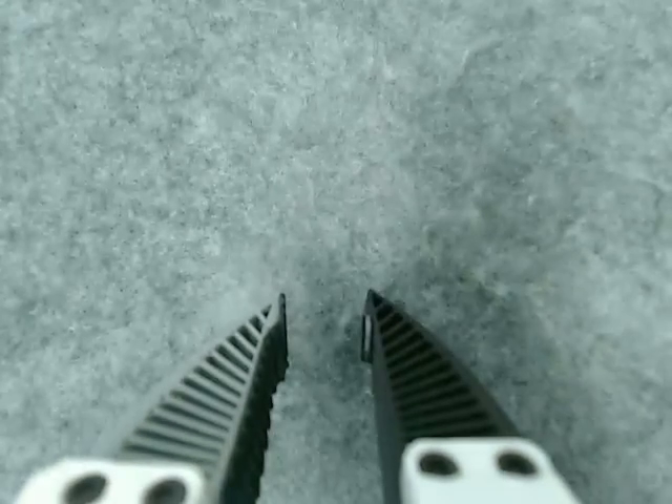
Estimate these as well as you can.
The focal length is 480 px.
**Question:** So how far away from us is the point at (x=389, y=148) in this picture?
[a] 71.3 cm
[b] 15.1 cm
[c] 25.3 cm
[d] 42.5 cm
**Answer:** b

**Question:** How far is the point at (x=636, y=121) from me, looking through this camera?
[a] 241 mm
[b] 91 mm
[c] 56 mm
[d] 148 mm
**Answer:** d

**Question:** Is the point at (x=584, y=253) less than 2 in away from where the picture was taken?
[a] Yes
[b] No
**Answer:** b

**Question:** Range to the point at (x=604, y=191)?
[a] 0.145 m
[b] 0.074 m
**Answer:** a

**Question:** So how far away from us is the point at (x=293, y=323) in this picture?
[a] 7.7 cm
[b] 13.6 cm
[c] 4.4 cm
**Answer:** b

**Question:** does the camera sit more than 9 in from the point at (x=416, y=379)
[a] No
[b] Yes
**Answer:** a

